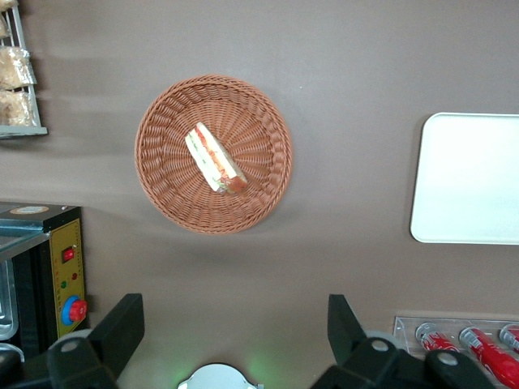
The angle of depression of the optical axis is 79 deg.
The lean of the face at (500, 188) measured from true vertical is 90 deg.
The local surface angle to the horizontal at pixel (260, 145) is 2 deg.
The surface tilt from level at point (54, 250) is 88 deg.
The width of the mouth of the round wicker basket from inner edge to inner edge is 27 cm.
